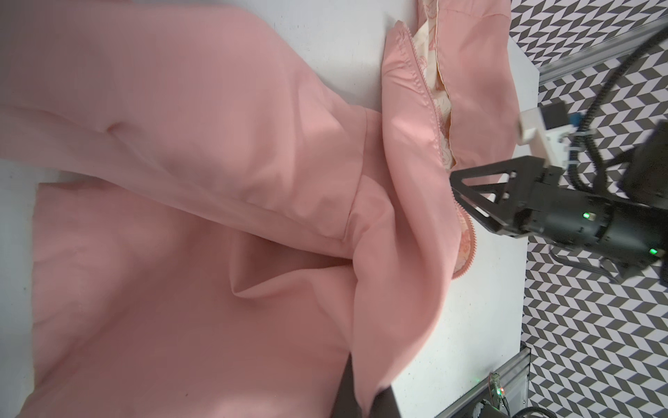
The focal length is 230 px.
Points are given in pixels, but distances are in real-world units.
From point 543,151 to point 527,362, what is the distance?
62.1cm

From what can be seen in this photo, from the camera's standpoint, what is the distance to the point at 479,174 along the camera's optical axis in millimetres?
273

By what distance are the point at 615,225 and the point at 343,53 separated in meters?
0.325

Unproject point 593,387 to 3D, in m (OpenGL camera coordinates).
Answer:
(0.590, -0.374, -0.577)

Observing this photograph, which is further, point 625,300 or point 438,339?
point 625,300

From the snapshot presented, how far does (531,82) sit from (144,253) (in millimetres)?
861

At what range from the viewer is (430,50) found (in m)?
0.320

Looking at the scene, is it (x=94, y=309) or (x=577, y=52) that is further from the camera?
(x=577, y=52)

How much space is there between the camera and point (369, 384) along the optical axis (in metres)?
0.070

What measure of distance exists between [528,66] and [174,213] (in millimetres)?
827

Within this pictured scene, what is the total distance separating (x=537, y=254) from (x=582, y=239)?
0.516 metres

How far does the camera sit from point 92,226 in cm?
13.6

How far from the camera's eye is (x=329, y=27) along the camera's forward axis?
0.262 meters

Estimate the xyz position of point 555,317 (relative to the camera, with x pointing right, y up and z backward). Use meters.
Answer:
(0.539, -0.228, -0.634)

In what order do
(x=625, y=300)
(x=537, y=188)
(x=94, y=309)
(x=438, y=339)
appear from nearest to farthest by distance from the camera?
(x=94, y=309)
(x=537, y=188)
(x=438, y=339)
(x=625, y=300)

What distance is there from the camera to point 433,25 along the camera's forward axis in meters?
0.318

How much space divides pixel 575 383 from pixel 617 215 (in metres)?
0.636

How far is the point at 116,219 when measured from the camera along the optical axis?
142 millimetres

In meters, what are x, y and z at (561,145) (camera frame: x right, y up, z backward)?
(0.248, 0.093, -0.283)

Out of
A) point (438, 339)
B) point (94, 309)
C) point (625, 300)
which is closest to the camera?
point (94, 309)

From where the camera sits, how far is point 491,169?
26.8 centimetres

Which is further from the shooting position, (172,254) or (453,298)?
(453,298)

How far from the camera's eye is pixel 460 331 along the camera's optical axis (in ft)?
1.502
